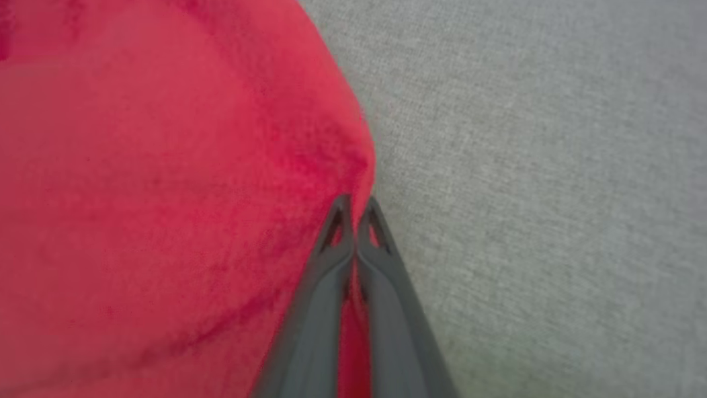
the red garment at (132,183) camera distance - 11.6 centimetres
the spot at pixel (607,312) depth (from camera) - 10.6 centimetres
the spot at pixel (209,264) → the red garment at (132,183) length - 4.1 centimetres
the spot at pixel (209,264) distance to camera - 11.0 centimetres
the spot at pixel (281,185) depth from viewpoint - 11.7 centimetres
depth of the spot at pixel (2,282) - 10.5 centimetres
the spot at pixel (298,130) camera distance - 12.1 centimetres
